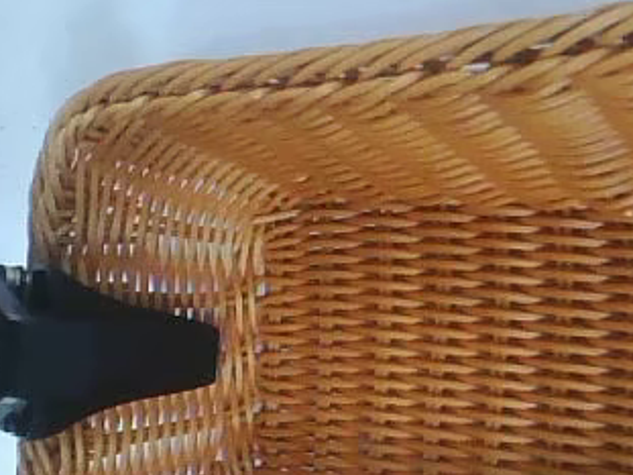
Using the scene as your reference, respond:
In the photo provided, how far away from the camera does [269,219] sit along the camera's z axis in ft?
1.19

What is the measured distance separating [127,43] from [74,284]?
13.7 cm

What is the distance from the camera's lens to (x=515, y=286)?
12.18 inches

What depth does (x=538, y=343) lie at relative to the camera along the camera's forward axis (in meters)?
0.30

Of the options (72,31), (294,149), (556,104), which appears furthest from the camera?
(72,31)

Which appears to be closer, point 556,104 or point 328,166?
point 556,104

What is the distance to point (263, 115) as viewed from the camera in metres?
0.29

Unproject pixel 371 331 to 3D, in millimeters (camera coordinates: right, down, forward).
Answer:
(18, 30, 338)

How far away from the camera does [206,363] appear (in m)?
0.35

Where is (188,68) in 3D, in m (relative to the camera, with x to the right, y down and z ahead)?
(-0.036, -0.047, 0.299)

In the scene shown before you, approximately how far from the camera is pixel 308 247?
0.36 m

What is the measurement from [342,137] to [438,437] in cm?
9.8

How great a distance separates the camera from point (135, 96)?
312 mm

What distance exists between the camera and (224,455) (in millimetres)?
362

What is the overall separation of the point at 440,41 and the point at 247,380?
159mm

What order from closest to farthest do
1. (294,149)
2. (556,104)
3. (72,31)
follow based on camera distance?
1. (556,104)
2. (294,149)
3. (72,31)

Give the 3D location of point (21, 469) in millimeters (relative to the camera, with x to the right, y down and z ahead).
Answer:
(-93, 74, 333)

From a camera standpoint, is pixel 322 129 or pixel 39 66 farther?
pixel 39 66

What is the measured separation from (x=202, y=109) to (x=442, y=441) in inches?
4.87

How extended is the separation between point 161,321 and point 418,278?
3.26 inches

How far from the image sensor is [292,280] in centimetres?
35.9

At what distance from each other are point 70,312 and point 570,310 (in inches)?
5.84
